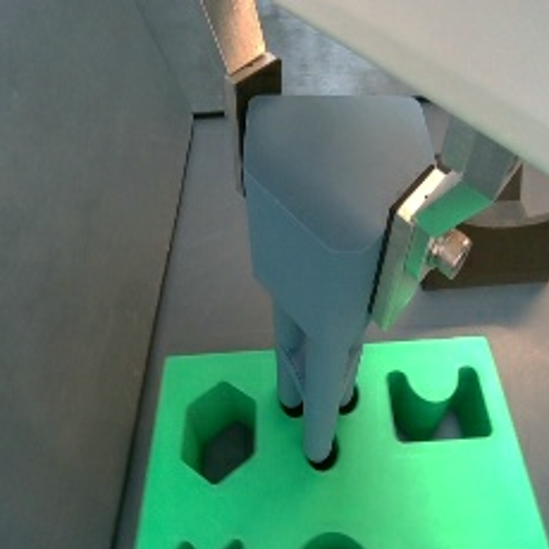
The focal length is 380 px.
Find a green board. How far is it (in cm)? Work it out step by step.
Pixel: (428, 480)
Endpoints: (149, 475), (526, 475)
Apparent size = 526 - 149 = 377 px
Real size ≈ 23.1 cm
Distance = focal length × real size / apparent size = 380 × 23.1 / 377 = 23.3 cm
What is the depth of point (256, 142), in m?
0.136
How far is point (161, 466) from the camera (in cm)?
23.8
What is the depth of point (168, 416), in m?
0.253
